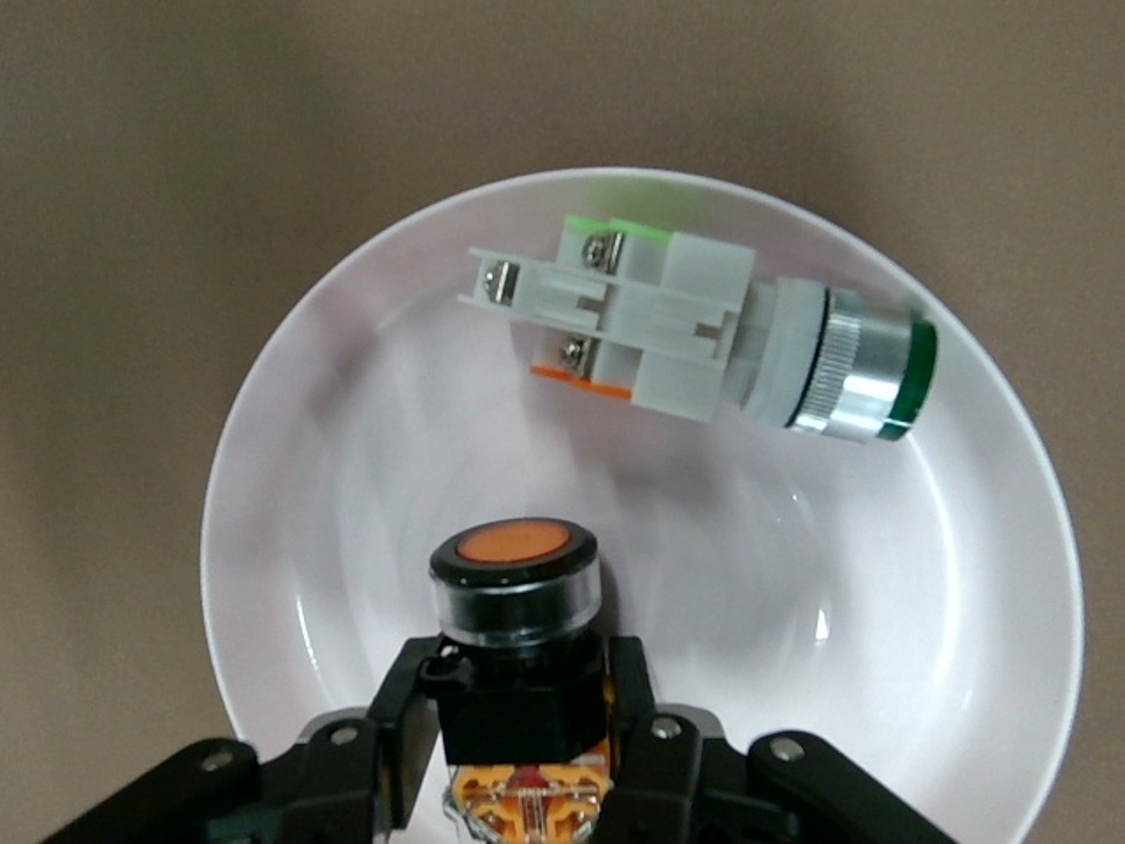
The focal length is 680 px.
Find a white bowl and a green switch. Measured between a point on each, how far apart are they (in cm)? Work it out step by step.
White bowl: at (350, 380), depth: about 16.1 cm
Green switch: at (704, 336), depth: about 11.4 cm
Offset in the image plane: about 7.4 cm
Depth offset = 16.1 - 11.4 = 4.7 cm
Total distance = sqrt(offset in the image plane^2 + depth offset^2) = sqrt(7.4^2 + 4.7^2) = 8.8 cm
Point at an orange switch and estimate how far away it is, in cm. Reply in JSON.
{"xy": [519, 591], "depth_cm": 12.7}
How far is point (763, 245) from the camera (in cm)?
12.6
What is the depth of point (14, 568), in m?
0.193
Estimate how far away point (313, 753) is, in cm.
11.1
